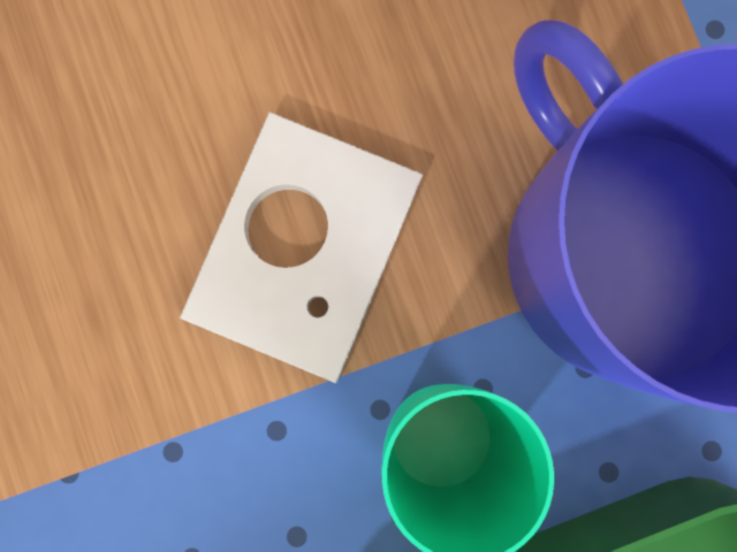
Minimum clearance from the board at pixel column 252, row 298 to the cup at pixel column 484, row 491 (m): 0.024 metres
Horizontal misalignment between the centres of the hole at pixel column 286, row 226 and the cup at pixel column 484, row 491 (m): 0.096 metres
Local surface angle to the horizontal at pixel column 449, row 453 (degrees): 0 deg
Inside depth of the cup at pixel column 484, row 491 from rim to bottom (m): 0.071 metres
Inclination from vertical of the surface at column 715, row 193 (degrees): 90 deg
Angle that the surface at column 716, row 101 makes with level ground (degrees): 89 deg
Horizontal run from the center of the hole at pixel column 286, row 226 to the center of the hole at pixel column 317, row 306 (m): 0.032 metres
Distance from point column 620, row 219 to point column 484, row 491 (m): 0.112 metres
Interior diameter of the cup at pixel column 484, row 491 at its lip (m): 0.044 metres
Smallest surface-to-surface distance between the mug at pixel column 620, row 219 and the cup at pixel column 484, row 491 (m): 0.027 metres
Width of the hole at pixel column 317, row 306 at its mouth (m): 0.008 metres
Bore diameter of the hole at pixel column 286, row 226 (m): 0.031 metres
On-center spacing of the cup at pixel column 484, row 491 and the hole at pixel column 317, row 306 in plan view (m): 0.066 metres
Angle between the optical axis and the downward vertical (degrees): 4 deg
